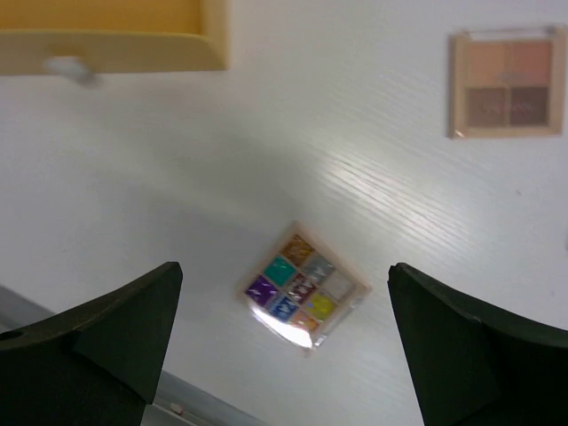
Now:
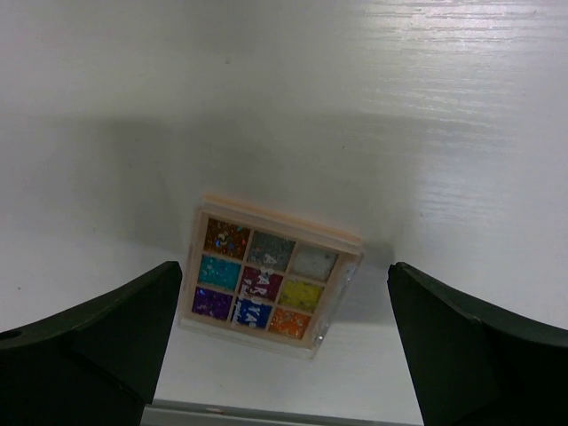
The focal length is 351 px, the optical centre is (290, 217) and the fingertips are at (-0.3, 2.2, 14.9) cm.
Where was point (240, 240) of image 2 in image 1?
[306, 255]
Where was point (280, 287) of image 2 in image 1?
[311, 296]
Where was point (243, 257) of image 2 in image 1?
[300, 267]
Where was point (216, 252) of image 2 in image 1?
[286, 256]
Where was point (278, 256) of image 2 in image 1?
[321, 274]
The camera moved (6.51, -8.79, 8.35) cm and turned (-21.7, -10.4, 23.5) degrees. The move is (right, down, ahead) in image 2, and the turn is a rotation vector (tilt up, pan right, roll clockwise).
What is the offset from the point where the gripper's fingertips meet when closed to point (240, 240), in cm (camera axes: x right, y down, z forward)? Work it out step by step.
In image 1: (306, 255)
Lens distortion: small
Without the rotation = (306, 255) rotated by (21.7, 10.4, -23.5) degrees = (358, 98)
Disparity in y = 98 - 240 = -142 px
Pixels from centre = 98 - 217 = -119 px
Depth = (focal length · move down - pixels from centre · move ahead) / disparity = (351 · (-8.79) - (-119) · 8.35) / (-142) = (-3085.29 - (-993.65)) / (-142) = -2091.64 / (-142) = 14.7 cm
Right of the camera = (x - centre x) · depth / focal length = (240 - 290) · 14.7 / 351 = -2.1 cm
Down from the camera = (y - centre y) · depth / focal length = (240 - 217) · 14.7 / 351 = 1.0 cm
Offset = (right, down, depth) - fingertips = (-2.1, 1.0, 14.7) - (-0.3, 2.2, 14.9) = (-1.8, -1.2, -0.2) cm
Is that point where the fingertips would close? maybe
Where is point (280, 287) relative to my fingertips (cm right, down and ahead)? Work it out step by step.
In image 1: (311, 296)
Lens distortion: small
Without the rotation = (311, 296) rotated by (21.7, 10.4, -23.5) degrees = (378, 136)
Disparity in y = 136 - 287 = -151 px
Pixels from centre = 136 - 217 = -81 px
Depth = (focal length · move down - pixels from centre · move ahead) / disparity = (351 · (-8.79) - (-81) · 8.35) / (-151) = (-3085.29 - (-676.35)) / (-151) = -2408.94 / (-151) = 16.0 cm
Right of the camera = (x - centre x) · depth / focal length = (280 - 290) · 16.0 / 351 = -0.5 cm
Down from the camera = (y - centre y) · depth / focal length = (287 - 217) · 16.0 / 351 = 3.2 cm
Offset = (right, down, depth) - fingertips = (-0.5, 3.2, 16.0) - (-0.3, 2.2, 14.9) = (-0.2, 1.0, 1.1) cm
Is that point where the fingertips would close? maybe
